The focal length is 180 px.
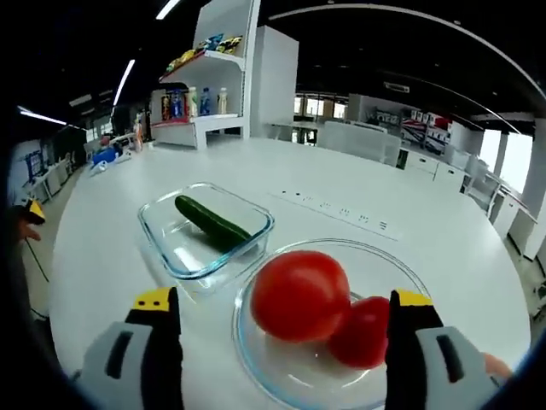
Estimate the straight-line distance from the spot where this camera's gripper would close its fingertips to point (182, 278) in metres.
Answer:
0.103

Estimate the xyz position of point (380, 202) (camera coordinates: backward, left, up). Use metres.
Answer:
(-0.409, -0.243, 0.009)

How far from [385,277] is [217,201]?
0.345 metres

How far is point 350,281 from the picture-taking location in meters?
0.206

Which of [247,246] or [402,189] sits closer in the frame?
[247,246]

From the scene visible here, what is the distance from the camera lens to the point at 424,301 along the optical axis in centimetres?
6.6

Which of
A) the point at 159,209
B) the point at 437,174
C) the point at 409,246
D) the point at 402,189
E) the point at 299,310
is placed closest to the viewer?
the point at 299,310

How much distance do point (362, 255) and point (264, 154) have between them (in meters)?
0.607

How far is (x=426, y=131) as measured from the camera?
511.3cm

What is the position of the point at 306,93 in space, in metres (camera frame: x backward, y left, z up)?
(-5.748, -0.857, 4.183)

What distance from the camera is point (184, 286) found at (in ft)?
0.594

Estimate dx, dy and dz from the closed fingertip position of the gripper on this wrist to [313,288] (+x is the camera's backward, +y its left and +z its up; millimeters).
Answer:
(34, -6, 8)

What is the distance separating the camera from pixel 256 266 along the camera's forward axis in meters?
0.226

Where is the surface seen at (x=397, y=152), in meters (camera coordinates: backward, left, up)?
(-0.746, -0.574, 0.268)

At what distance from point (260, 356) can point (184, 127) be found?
1027mm

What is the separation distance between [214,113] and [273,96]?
6.409 feet

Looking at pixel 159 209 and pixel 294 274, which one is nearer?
pixel 294 274

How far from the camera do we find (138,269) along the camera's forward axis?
185 millimetres

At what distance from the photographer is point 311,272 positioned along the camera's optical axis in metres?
0.102

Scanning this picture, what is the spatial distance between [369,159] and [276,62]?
264.7 centimetres

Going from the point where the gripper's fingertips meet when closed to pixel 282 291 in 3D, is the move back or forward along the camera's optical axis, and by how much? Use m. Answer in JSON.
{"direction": "back", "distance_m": 0.031}

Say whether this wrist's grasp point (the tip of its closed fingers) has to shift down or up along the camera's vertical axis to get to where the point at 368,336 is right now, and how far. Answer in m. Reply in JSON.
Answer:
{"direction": "down", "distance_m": 0.039}

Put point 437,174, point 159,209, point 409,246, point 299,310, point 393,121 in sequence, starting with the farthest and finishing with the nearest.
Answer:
point 393,121
point 437,174
point 159,209
point 409,246
point 299,310

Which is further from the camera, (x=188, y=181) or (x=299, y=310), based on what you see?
(x=188, y=181)

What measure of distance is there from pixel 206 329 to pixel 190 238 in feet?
0.508

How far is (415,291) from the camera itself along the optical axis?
179 mm

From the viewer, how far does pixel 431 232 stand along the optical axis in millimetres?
296
